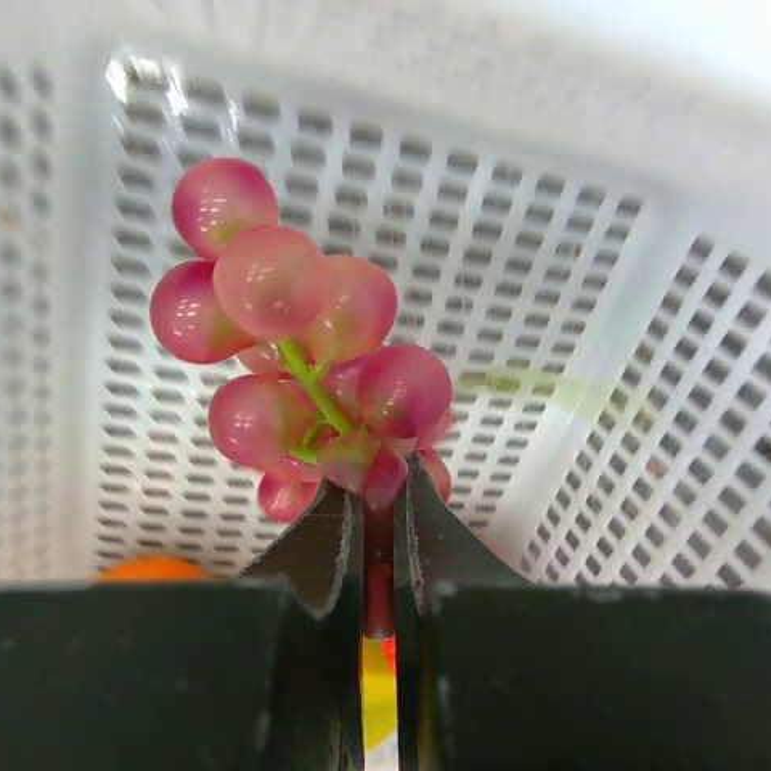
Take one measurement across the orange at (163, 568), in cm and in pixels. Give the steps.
Physical span ~ 3.7 cm
Opposite edges: (111, 568), (199, 568)
Span in pixels = 199 - 111 = 88 px
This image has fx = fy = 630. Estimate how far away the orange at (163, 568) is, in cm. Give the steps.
Distance = focal length * physical span / span in pixels = 630 * 3.7 / 88 = 26.5 cm
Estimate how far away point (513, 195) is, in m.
0.205
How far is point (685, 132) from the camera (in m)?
0.159
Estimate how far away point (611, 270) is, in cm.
22.7
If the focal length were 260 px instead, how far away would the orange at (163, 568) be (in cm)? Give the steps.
Distance = focal length * physical span / span in pixels = 260 * 3.7 / 88 = 10.9 cm
